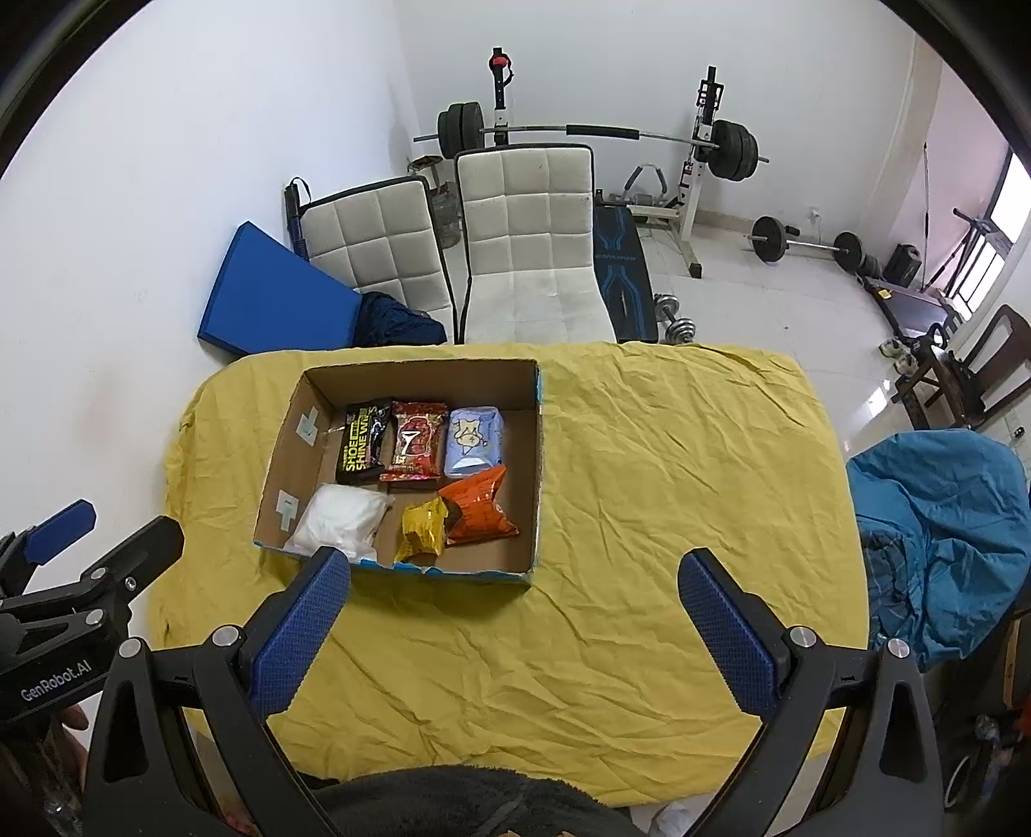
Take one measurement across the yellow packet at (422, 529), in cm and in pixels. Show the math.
Actual size: about 4.7 cm
Endpoints: (401, 527), (443, 531)
Size in the image = sqrt((443 - 401)^2 + (531 - 527)^2) = 42 px
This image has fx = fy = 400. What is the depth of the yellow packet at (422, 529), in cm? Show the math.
Depth = focal length * actual size / size in the image = 400 * 4.7 / 42 = 44.8 cm
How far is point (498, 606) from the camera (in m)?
0.422
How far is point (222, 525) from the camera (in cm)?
47.6
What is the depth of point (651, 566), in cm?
43.4
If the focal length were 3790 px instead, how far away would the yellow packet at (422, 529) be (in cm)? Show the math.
Depth = focal length * actual size / size in the image = 3790 * 4.7 / 42 = 424.1 cm
